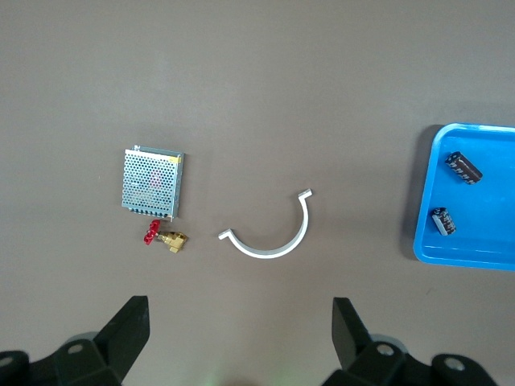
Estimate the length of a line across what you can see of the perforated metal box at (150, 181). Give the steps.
Actual size ≈ 10.7 cm
Opposite edges: (123, 178), (179, 185)
Size in pixels = √((179 − 123)² + (185 − 178)²) = 56 px
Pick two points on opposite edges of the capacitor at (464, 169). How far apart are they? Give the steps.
Actual size ≈ 6.9 cm
Opposite edges: (450, 155), (477, 182)
Size in pixels = √((477 − 450)² + (182 − 155)²) = 38 px
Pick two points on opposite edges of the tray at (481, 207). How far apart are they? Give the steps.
Actual size ≈ 26.2 cm
Opposite edges: (463, 265), (474, 124)
Size in pixels = √((474 − 463)² + (265 − 124)²) = 141 px
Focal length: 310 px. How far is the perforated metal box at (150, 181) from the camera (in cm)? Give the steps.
Depth = focal length × actual size / size in pixels = 310 × 10.7 / 56 = 59.2 cm
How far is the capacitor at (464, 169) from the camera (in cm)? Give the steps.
Depth = focal length × actual size / size in pixels = 310 × 6.9 / 38 = 56.3 cm
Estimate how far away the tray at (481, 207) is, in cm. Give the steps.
Depth = focal length × actual size / size in pixels = 310 × 26.2 / 141 = 57.6 cm
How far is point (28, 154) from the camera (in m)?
0.613
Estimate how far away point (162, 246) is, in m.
0.640
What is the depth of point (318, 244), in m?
0.625
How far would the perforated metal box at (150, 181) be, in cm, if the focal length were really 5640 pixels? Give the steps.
Depth = focal length × actual size / size in pixels = 5640 × 10.7 / 56 = 1077.6 cm
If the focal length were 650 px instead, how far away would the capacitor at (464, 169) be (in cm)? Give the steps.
Depth = focal length × actual size / size in pixels = 650 × 6.9 / 38 = 118.0 cm
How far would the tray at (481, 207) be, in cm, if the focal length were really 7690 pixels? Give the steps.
Depth = focal length × actual size / size in pixels = 7690 × 26.2 / 141 = 1428.9 cm
